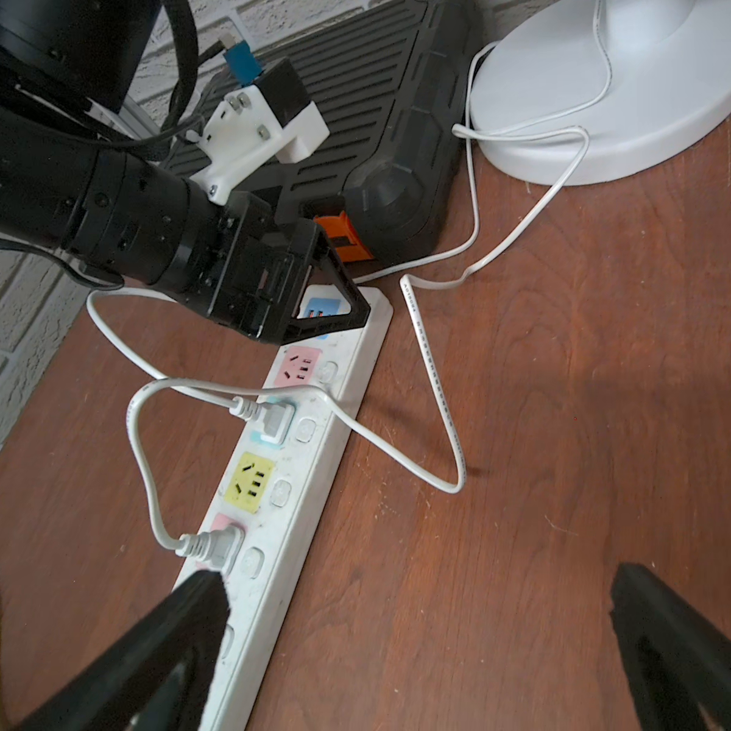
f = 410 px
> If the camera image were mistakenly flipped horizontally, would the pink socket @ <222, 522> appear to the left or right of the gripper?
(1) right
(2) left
(1) right
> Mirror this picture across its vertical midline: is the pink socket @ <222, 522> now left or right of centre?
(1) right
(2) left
(1) right
